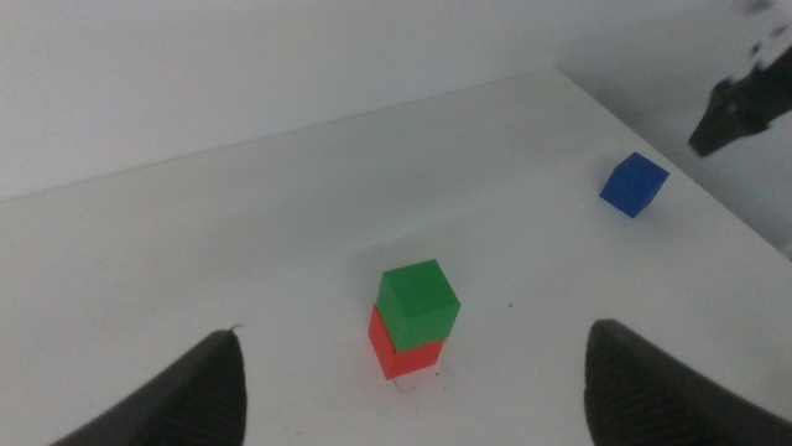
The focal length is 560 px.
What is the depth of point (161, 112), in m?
0.62
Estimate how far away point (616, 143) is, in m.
0.82
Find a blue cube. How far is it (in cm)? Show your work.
Position in the image: (636, 180)
Edges: (617, 208), (649, 161)
Apparent size = √((649 - 617)² + (208 - 161)²) = 57 px
Physical size ≈ 6.9 cm
Depth = focal length × physical size / apparent size = 560 × 6.9 / 57 = 67.8 cm
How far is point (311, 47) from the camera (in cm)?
67.2
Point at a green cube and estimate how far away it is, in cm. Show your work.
Position in the image: (416, 299)
Edges: (406, 266), (429, 342)
Apparent size = √((429 - 406)² + (342 - 266)²) = 79 px
Physical size ≈ 6.9 cm
Depth = focal length × physical size / apparent size = 560 × 6.9 / 79 = 48.9 cm
